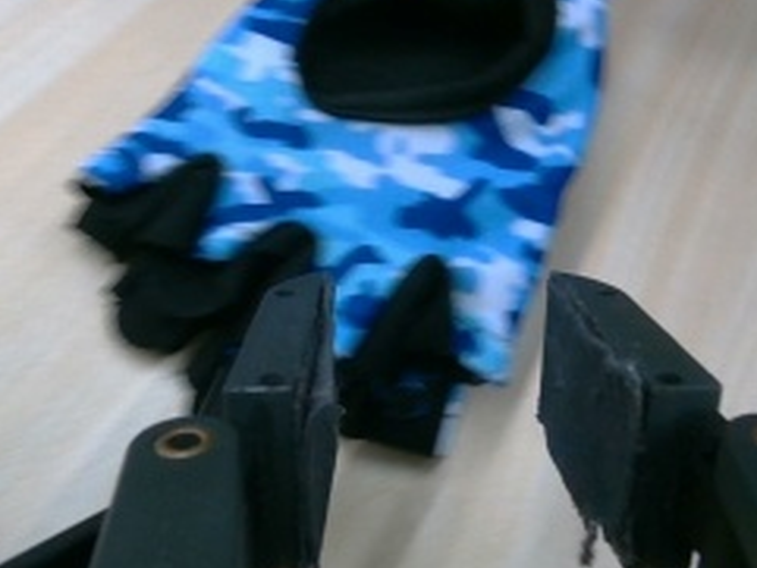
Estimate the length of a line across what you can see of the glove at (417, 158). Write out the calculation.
Real span ≈ 8.4 cm
Endpoints: (182, 88), (561, 201)
Apparent span = √((561 − 182)² + (201 − 88)²) = 395 px
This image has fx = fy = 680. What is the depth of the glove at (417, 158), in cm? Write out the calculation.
Depth = focal length × real span / apparent span = 680 × 8.4 / 395 = 14.5 cm
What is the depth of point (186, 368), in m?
0.137
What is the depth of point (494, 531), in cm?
12.7
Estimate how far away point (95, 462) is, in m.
0.127
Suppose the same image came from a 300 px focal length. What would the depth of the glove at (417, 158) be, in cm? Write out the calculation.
Depth = focal length × real span / apparent span = 300 × 8.4 / 395 = 6.4 cm
